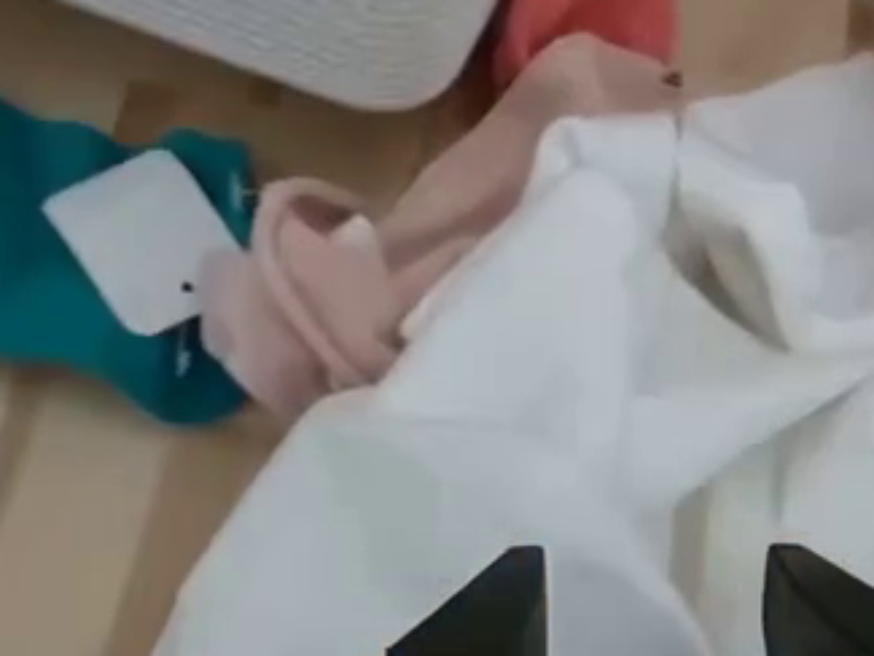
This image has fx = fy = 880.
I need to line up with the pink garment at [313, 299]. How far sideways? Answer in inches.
Left: 2.7 in.

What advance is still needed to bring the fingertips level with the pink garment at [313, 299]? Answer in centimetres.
About 10.0 cm.

